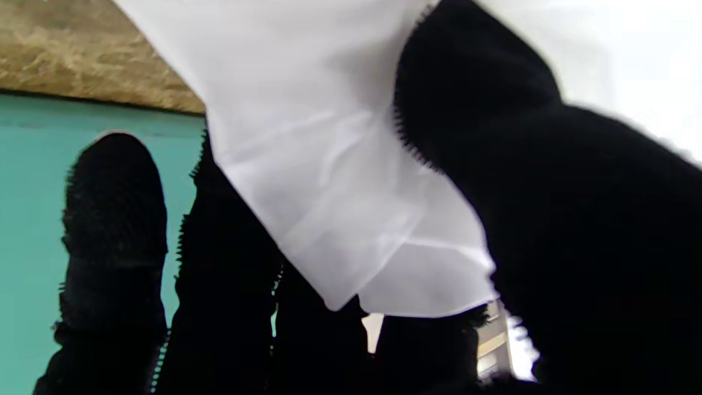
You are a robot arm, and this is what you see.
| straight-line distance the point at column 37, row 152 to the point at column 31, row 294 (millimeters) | 61 |
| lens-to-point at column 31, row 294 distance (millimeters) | 152 |
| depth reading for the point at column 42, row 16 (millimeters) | 120 |
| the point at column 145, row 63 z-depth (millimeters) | 165 |
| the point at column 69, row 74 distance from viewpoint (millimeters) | 161 |
